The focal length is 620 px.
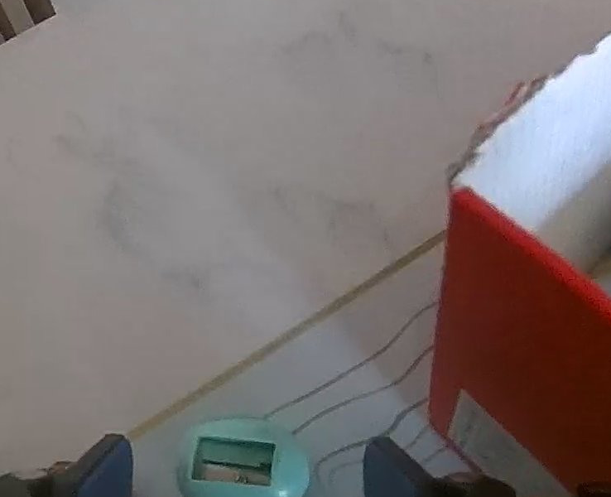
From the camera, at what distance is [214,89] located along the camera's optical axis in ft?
0.948

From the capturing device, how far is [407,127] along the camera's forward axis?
0.845 feet

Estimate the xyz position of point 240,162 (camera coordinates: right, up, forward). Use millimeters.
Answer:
(-27, 36, 257)

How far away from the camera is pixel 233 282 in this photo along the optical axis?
222 mm

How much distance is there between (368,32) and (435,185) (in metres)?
0.109

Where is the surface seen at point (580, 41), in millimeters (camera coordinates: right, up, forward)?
(143, 108, 283)

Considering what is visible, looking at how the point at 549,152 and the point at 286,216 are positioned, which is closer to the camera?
the point at 549,152

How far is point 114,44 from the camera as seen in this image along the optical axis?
1.077 ft

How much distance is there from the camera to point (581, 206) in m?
0.148

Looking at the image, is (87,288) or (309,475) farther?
(87,288)

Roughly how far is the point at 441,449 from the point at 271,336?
69 mm

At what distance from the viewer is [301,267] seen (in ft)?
0.728

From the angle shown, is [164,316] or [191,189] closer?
[164,316]

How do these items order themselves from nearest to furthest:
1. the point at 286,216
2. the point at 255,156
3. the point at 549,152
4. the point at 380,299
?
the point at 549,152 < the point at 380,299 < the point at 286,216 < the point at 255,156

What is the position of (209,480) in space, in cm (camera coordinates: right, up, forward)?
(-2.6, -6.4, 16.0)

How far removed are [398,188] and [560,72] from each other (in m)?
0.133

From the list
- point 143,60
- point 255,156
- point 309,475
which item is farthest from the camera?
point 143,60

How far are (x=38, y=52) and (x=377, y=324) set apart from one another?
272mm

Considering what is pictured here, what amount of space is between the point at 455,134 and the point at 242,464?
0.530ft

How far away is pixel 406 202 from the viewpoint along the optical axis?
23.4 cm

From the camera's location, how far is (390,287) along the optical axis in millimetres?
213

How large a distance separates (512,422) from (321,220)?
12.2 centimetres

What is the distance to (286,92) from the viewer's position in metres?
0.281
